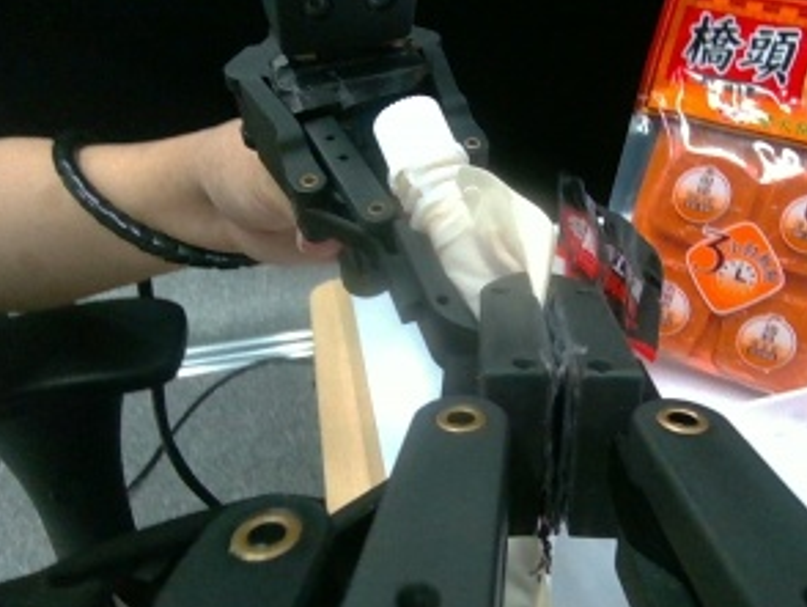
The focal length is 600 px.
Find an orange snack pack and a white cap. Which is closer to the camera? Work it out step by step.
Orange snack pack: pixel (778, 141), depth ≈ 37.0 cm
White cap: pixel (410, 127), depth ≈ 13.7 cm
Compare the depths: 13.7 < 37.0
Closer to the camera: white cap
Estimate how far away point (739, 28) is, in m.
0.37
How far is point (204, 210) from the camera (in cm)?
27.1
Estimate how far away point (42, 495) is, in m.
0.44
